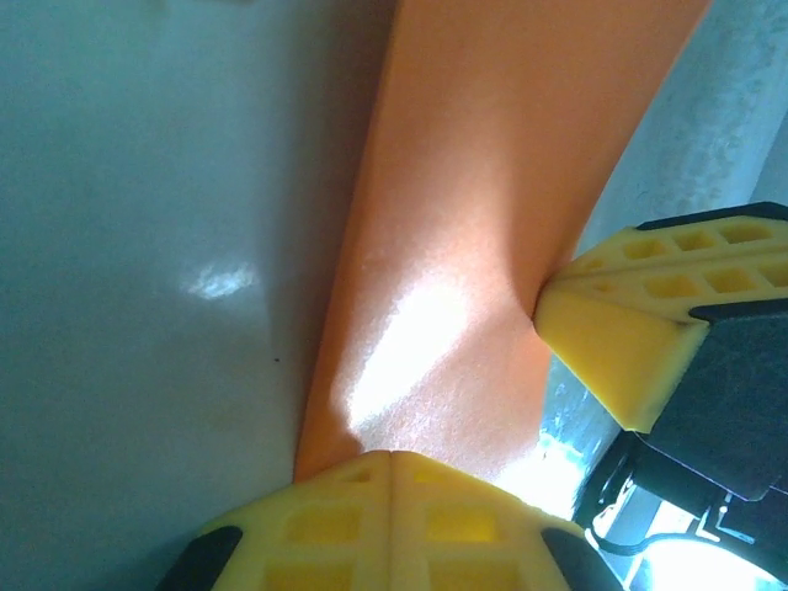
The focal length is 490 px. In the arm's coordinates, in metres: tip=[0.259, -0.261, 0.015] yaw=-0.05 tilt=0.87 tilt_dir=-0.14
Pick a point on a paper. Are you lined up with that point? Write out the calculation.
Paper: at (493, 222)
Spot straight below the gripper: (377, 467)
Gap right in the picture ≈ 0.031 m
Gap up in the picture ≈ 0.044 m
Picture right, in the arm's axes = (cos(yaw), sin(yaw)) = (cos(-0.05), sin(-0.05)) = (0.999, -0.050)
Picture up, in the arm's axes = (-sin(yaw), cos(yaw)) = (0.050, 0.999)
Move = gap right * picture right + gap up * picture up = 0.031 * (0.999, -0.050) + 0.044 * (0.050, 0.999) = (0.033, 0.042) m
Goal = tip + move = (0.259, -0.261) + (0.033, 0.042) = (0.292, -0.219) m
Distance to move = sqrt(0.033^2 + 0.042^2) = 0.053 m
Lined up (within 0.02 m)? 0.053 >= 0.02, so no
